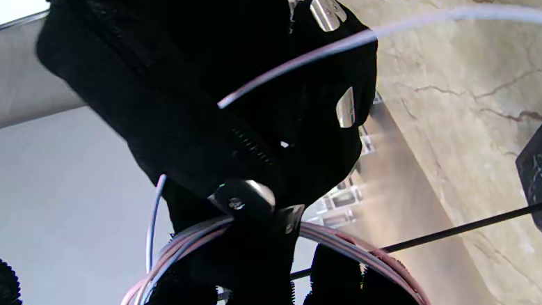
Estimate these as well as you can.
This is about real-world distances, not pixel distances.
<question>Distance of pixel (133, 17) relative to pixel (454, 217)?</question>
<answer>about 18.1 inches</answer>
<question>Based on this photo, what's the distance between pixel (497, 219) and pixel (109, 9)?</question>
<answer>about 10.0 inches</answer>
<question>How far is pixel (3, 49) from pixel (426, 205)?</question>
<answer>about 38.6 inches</answer>
<question>Depth order question: does pixel (497, 219) come after pixel (426, 205) going away from the camera? True or false?</question>
<answer>false</answer>
<question>Please tell me the depth of pixel (454, 217) as seen from the camera.</question>
<answer>about 18.2 inches</answer>
<question>Tell me whether pixel (109, 9) is closer to the camera than pixel (3, 49). True or false?</question>
<answer>true</answer>
<question>distance from camera to pixel (143, 100)?</question>
<answer>about 3.5 inches</answer>
<question>Depth estimate for pixel (133, 17), please.</question>
<answer>about 3.6 inches</answer>
